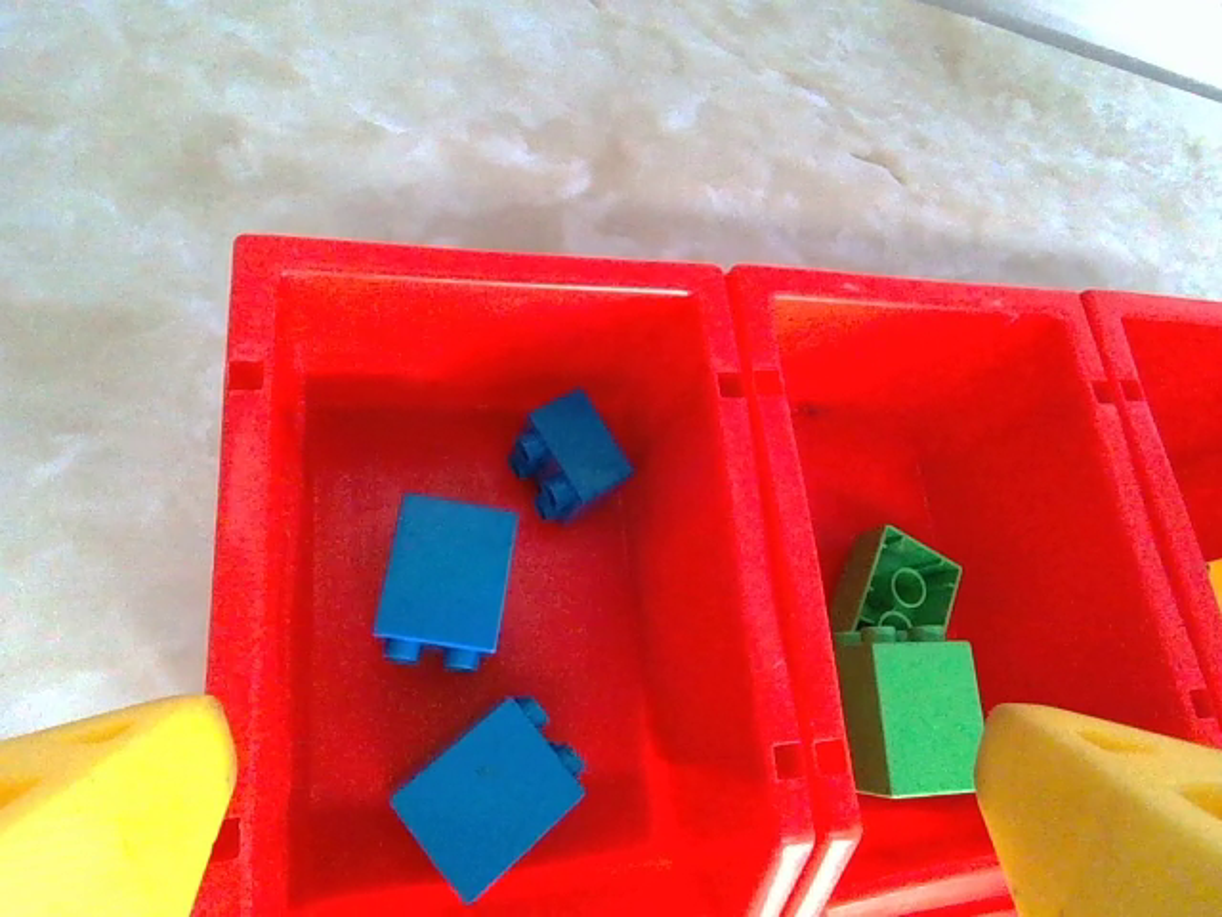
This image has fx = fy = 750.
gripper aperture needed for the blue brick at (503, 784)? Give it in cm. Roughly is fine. About 4 centimeters across.
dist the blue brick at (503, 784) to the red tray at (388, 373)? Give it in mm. They're about 115 millimeters apart.
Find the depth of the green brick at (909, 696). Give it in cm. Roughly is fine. Maybe 20 centimeters.
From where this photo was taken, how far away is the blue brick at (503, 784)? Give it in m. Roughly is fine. I'd say 0.19 meters.
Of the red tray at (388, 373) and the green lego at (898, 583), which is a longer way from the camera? My answer is the green lego.
